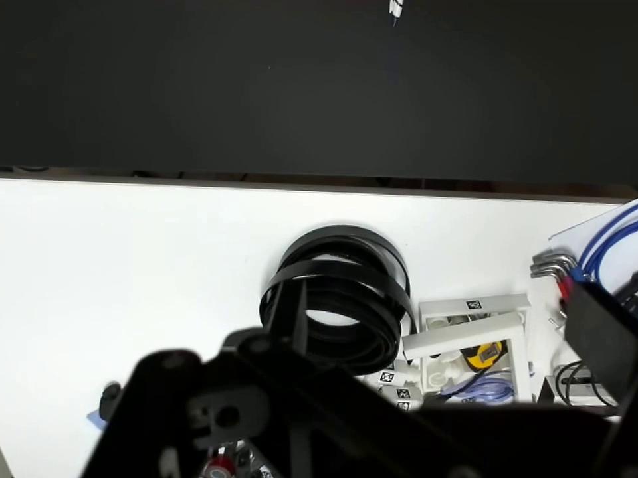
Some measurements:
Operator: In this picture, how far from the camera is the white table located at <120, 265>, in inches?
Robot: 28.8 in
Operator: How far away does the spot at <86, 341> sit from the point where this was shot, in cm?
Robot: 80.6 cm
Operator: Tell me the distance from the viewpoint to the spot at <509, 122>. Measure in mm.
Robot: 576 mm
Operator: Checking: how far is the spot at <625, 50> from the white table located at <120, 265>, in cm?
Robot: 71.0 cm
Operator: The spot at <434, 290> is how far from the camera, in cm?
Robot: 73.1 cm
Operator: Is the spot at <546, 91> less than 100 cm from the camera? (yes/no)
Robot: yes
